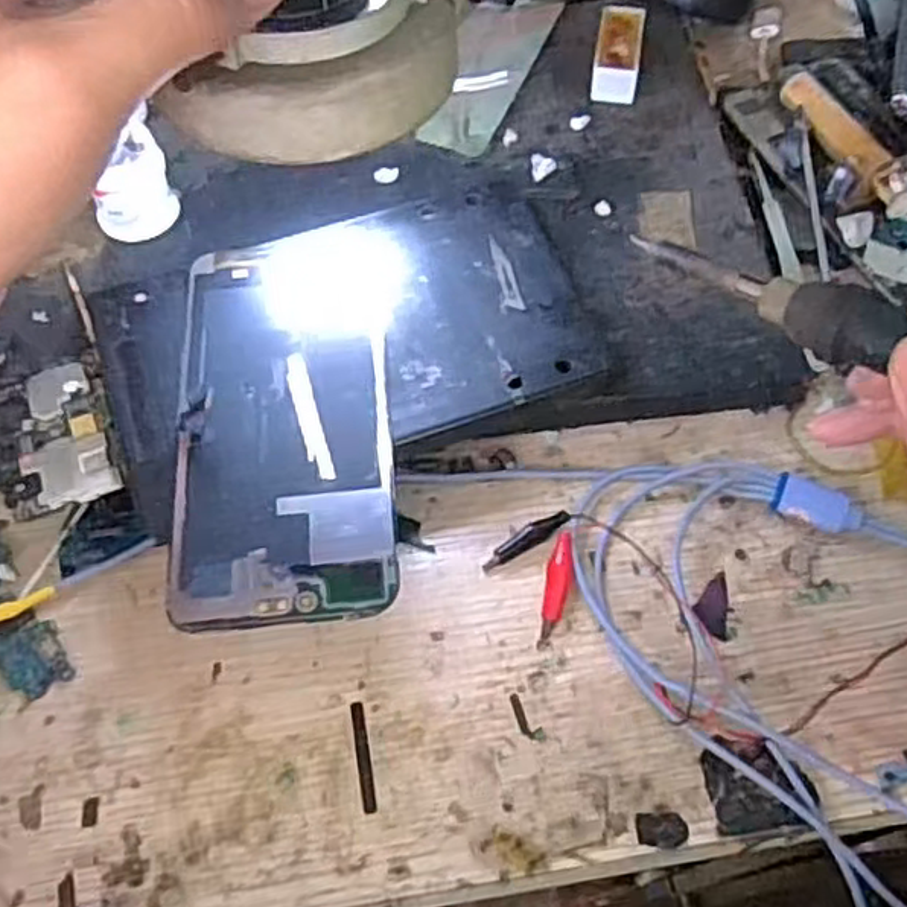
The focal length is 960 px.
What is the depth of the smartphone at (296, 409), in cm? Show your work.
Opposite edges: (283, 243), (281, 623)
Actual span parallel to the image plane ~ 13.6 cm
Span in pixels = sqrt((283 - 281)**2 + (623 - 243)**2) = 380 px
Depth = focal length * actual span / span in pixels = 960 * 13.6 / 380 = 34.4 cm
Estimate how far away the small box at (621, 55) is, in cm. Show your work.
Opposite edges: (624, 4), (611, 105)
Actual span parallel to the image plane ~ 4.9 cm
Span in pixels = sqrt((624 - 611)**2 + (105 - 4)**2) = 102 px
Depth = focal length * actual span / span in pixels = 960 * 4.9 / 102 = 46.1 cm
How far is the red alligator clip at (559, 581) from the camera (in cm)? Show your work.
Opposite edges: (561, 531), (549, 640)
Actual span parallel to the image plane ~ 3.9 cm
Span in pixels = sqrt((561 - 549)**2 + (640 - 531)**2) = 110 px
Depth = focal length * actual span / span in pixels = 960 * 3.9 / 110 = 34.0 cm
